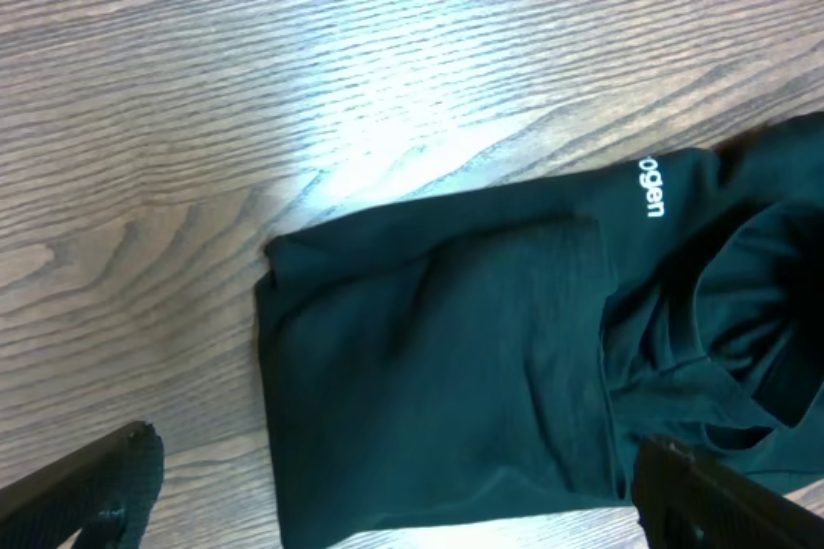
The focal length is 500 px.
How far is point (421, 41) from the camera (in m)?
0.245
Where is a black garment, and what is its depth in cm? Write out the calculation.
Position in the image: (511, 327)
Endpoints: (565, 176), (604, 505)
Size in pixels = sqrt((604 - 565)**2 + (505 - 176)**2) = 331 px
Physical size ~ 16.4 cm
Depth = focal length * physical size / size in pixels = 500 * 16.4 / 331 = 24.8 cm
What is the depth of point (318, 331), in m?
0.218
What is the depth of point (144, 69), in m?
0.225
